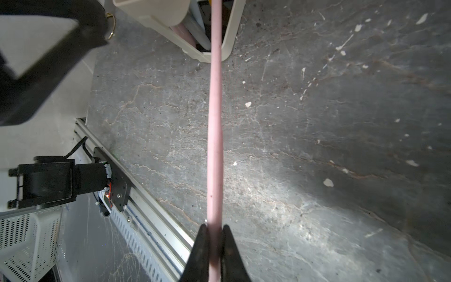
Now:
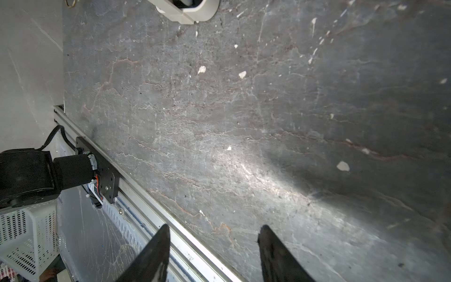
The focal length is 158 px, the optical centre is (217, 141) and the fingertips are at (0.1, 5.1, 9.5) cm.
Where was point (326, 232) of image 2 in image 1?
[316, 241]
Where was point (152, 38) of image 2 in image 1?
[174, 69]
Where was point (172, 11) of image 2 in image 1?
[194, 53]
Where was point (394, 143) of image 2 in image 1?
[366, 165]
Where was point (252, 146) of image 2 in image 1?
[254, 163]
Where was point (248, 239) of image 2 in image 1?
[248, 248]
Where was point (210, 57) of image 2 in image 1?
[223, 89]
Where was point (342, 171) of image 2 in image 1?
[327, 187]
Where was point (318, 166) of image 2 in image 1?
[309, 182]
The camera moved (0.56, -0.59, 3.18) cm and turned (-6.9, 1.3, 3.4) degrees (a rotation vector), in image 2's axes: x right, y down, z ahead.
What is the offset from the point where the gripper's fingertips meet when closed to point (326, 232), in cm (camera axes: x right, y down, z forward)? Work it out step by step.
Match in image 1: (316, 241)
Lens distortion: small, but non-square pixels can throw off triangulation
Estimated depth ~ 13.1 cm
Right of the camera ~ 9.1 cm
Down from the camera ~ 7.1 cm
From the fingertips = (right, down, depth) - fingertips = (9.1, 7.1, 13.1) - (0.1, 5.1, 9.5) = (9.0, 2.0, 3.6) cm
Between the fingers? no
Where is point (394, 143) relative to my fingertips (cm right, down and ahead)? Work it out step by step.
Match in image 1: (366, 165)
Lens distortion: small
With the camera's turn undone = (366, 165) rotated by (6.9, -1.3, -3.4) degrees = (359, 137)
Shift in x = 359 - 394 = -35 px
Pixels from centre = 359 - 217 = 142 px
Depth = (focal length * move right - pixels from centre * move ahead) / shift = (158 * 0.56 - 142 * 3.18) / (-35) = (88.48 - 451.56) / (-35) = -363.08 / (-35) = 10.4 cm
Right of the camera = (x - centre x) * depth / focal length = (394 - 217) * 10.4 / 158 = 11.7 cm
Down from the camera = (y - centre y) * depth / focal length = (143 - 141) * 10.4 / 158 = 0.1 cm
From the fingertips = (right, down, depth) - fingertips = (11.7, 0.1, 10.4) - (0.1, 5.1, 9.5) = (11.6, -5.0, 0.9) cm
Between the fingers? no
